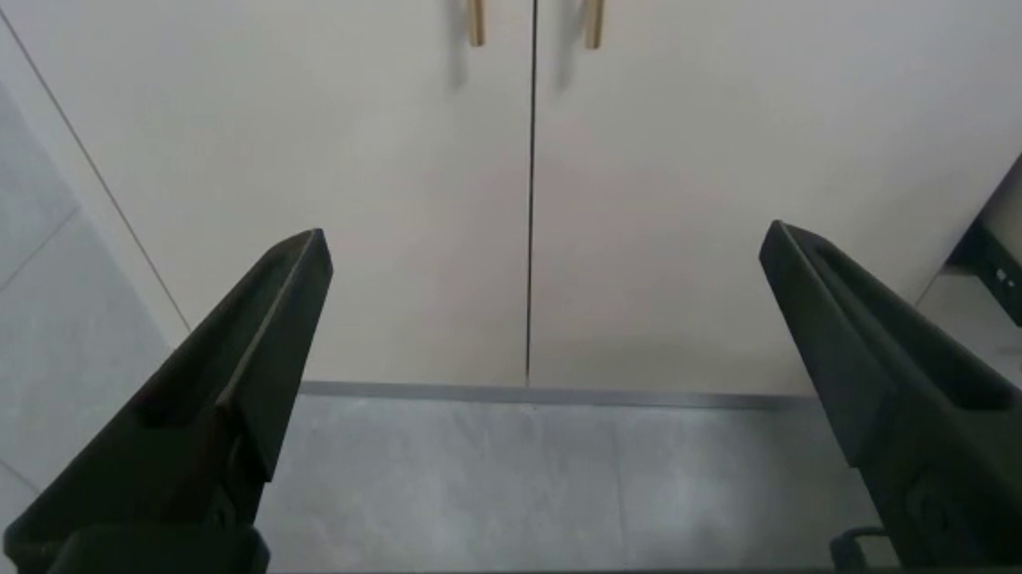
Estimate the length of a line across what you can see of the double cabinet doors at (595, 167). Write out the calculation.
Actual size ~ 78.5 cm
Edge pixels: (96, 167), (1008, 167)
Apparent size = 1008 - 96 = 912 px
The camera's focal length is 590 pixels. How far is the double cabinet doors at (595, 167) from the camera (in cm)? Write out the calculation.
Depth = focal length * actual size / apparent size = 590 * 78.5 / 912 = 50.8 cm
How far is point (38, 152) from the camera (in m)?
0.51
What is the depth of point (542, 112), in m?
0.46
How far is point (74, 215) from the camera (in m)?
0.55
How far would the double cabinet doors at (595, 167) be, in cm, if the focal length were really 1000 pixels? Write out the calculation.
Depth = focal length * actual size / apparent size = 1000 * 78.5 / 912 = 86.1 cm
